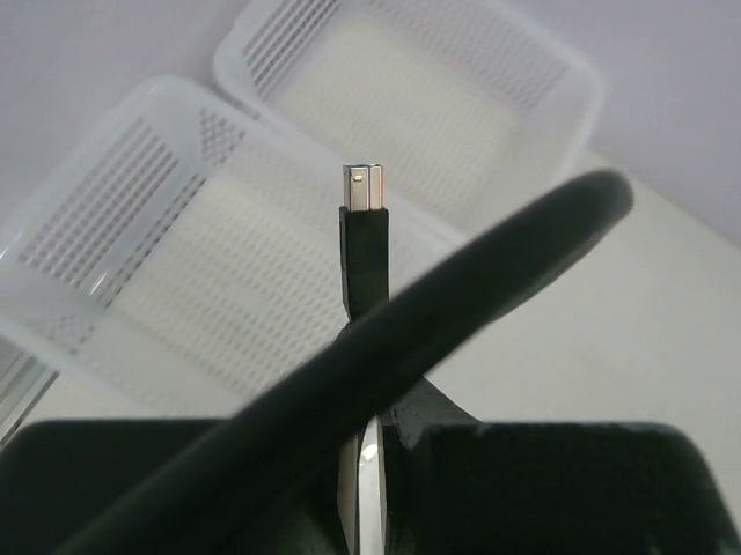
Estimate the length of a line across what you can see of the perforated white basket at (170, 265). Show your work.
Physical size: about 27.4 cm
Opposite edges: (110, 394), (256, 120)
Apparent size = sqrt((256 - 110)^2 + (394 - 120)^2) = 310 px
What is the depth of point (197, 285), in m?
0.492
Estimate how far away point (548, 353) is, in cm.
53.6
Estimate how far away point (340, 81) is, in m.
0.560
